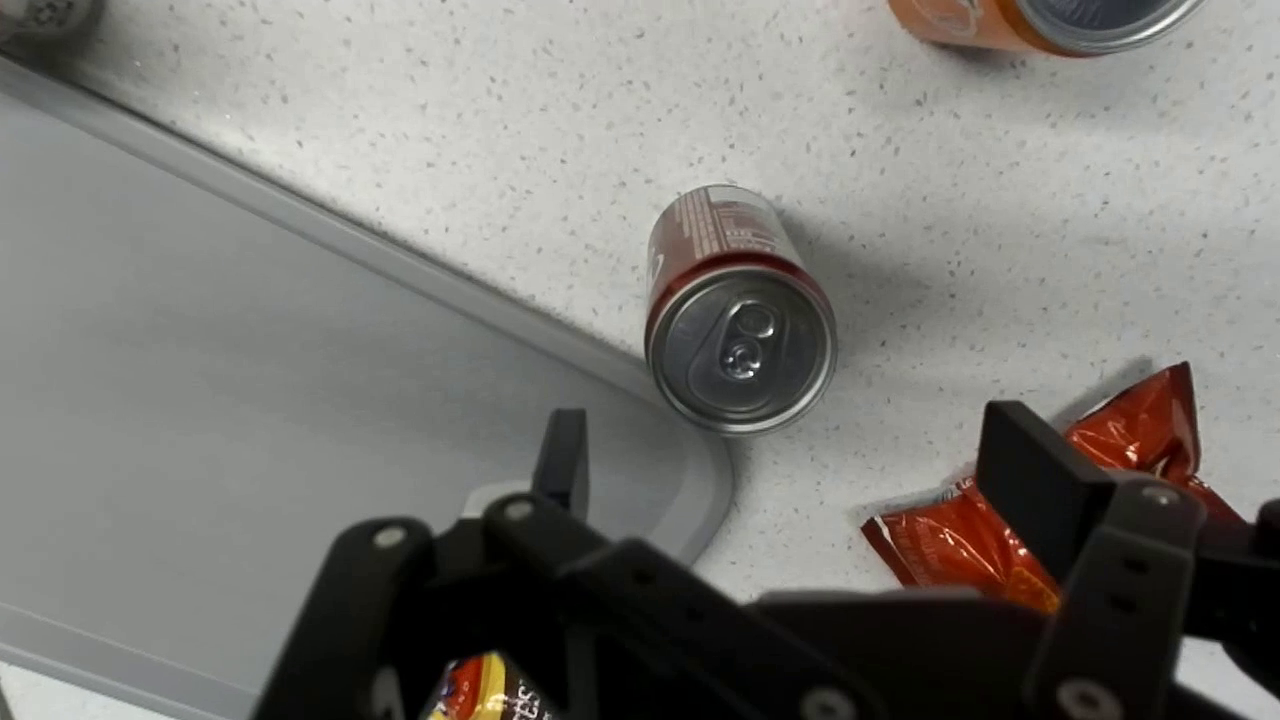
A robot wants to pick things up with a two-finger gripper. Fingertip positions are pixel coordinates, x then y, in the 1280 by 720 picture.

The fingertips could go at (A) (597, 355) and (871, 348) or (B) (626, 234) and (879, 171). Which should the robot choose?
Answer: A

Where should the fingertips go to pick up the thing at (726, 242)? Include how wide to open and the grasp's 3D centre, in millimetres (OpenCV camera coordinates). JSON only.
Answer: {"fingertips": [[618, 344], [852, 283]], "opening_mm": 75, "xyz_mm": [28, -15, 229]}

